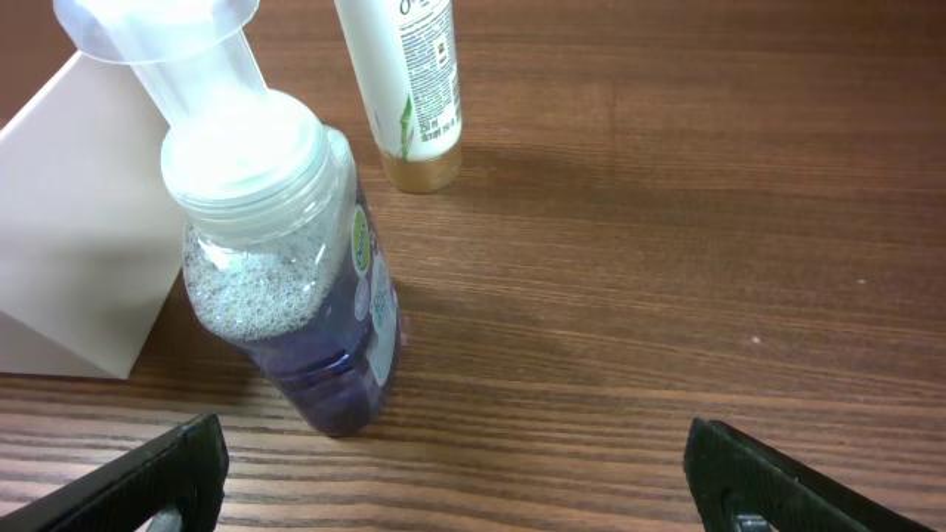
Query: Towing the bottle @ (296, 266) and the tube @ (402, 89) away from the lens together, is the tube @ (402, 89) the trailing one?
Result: No.
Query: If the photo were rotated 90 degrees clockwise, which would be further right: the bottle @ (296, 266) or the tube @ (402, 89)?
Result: The tube.
